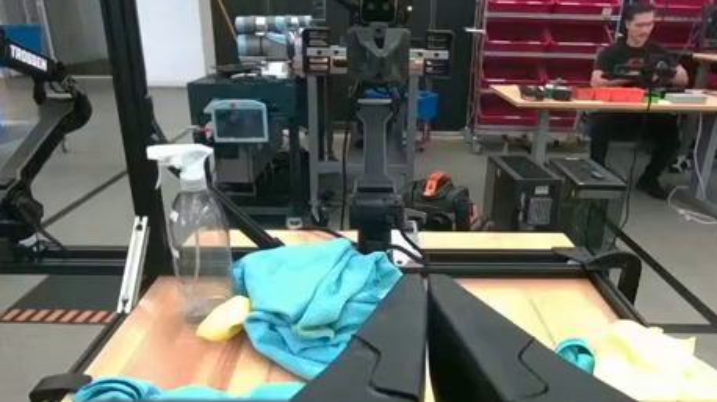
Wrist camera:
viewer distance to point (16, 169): 84.2 centimeters.
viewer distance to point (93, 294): 235.7 centimeters.
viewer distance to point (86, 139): 454.3 centimeters.
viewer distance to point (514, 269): 83.5 centimeters.
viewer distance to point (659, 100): 292.5 centimeters.
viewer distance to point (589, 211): 233.1 centimeters.
